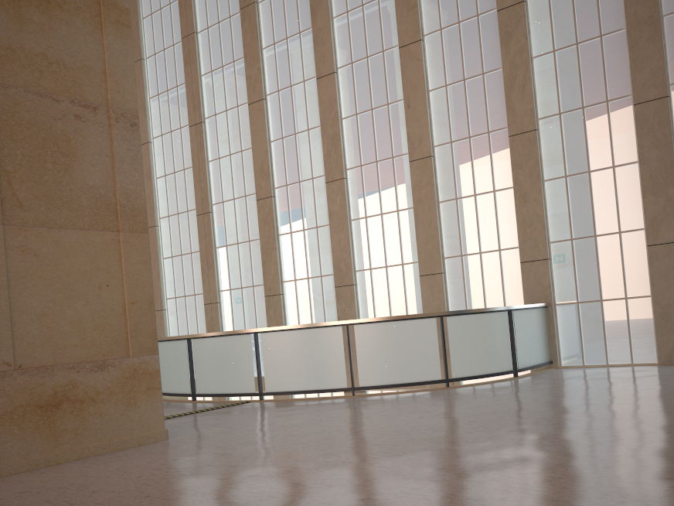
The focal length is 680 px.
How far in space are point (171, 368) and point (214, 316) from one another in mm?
7757

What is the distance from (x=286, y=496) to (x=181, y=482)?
1.76 metres

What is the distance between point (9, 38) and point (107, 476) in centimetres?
655

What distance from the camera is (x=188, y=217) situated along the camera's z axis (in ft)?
90.8

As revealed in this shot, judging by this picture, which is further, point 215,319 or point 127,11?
point 215,319

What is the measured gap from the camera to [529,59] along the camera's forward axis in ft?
61.9

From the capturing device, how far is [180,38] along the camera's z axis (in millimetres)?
28198

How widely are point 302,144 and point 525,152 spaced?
8265mm

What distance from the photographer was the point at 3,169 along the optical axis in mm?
10077

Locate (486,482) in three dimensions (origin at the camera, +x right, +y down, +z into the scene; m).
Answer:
(1.48, 2.26, 6.55)

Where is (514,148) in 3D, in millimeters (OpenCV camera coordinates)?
(4881, -2845, 19023)

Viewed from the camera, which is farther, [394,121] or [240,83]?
[240,83]

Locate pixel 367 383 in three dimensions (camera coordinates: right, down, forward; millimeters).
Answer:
(702, 2997, 15557)

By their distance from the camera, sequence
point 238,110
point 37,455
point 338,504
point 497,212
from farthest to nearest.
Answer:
1. point 238,110
2. point 497,212
3. point 37,455
4. point 338,504

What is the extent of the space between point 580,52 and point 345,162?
7.98m

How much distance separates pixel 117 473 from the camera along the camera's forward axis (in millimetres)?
8822

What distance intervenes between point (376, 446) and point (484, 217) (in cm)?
1181

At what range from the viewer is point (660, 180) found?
655 inches

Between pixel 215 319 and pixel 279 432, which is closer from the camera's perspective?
pixel 279 432

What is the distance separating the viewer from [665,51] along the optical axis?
16831 millimetres

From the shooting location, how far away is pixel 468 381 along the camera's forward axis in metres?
19.8

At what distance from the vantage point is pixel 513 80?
62.7ft

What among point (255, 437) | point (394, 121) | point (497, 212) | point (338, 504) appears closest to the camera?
point (338, 504)
